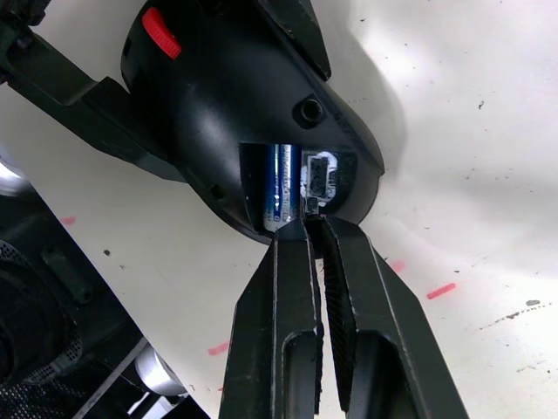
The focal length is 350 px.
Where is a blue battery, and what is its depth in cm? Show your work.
Position in the image: (283, 157)
Endpoints: (265, 187), (299, 189)
Size in the image = sqrt((299 - 265)^2 + (189 - 187)^2) = 34 px
Actual size ≈ 1.2 cm
Depth = focal length * actual size / size in the image = 350 * 1.2 / 34 = 12.4 cm
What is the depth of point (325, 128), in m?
0.113
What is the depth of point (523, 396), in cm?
14.0
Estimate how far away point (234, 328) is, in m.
0.062
